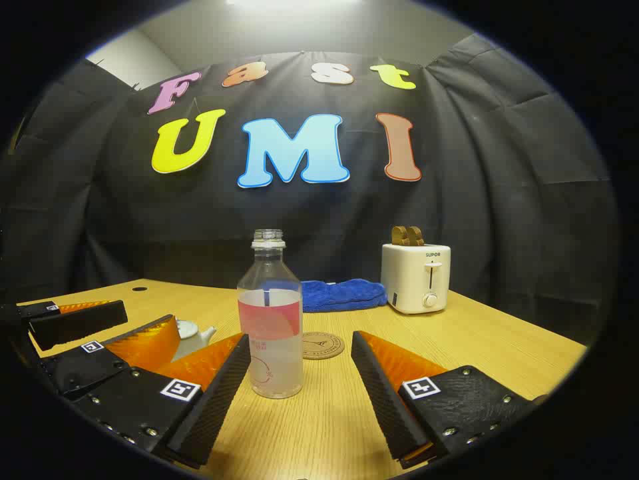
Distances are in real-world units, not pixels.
**Question:** How long would a straight line from the spot at (192, 207) to the spot at (328, 389) be?
**Answer:** 64.9 centimetres

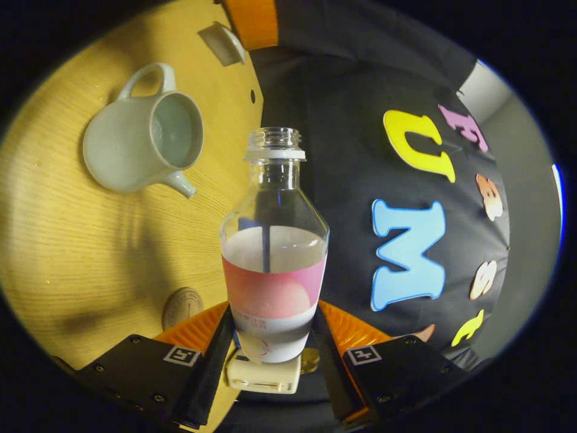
**Question:** How long would a straight line from the spot at (365, 335) to the spot at (226, 141) be?
**Answer:** 38.0 centimetres

